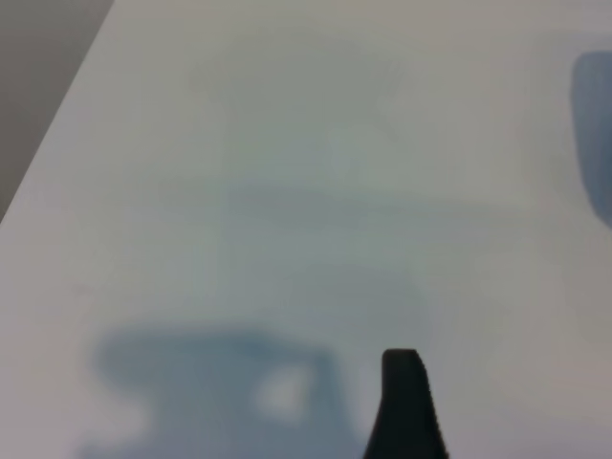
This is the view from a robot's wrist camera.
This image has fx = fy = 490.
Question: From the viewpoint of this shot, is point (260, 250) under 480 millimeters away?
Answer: Yes.

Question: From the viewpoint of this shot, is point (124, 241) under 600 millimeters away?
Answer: Yes.

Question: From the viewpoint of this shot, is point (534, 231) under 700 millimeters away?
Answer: Yes.

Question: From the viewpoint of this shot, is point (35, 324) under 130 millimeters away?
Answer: No.

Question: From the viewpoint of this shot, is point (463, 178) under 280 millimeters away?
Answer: No.

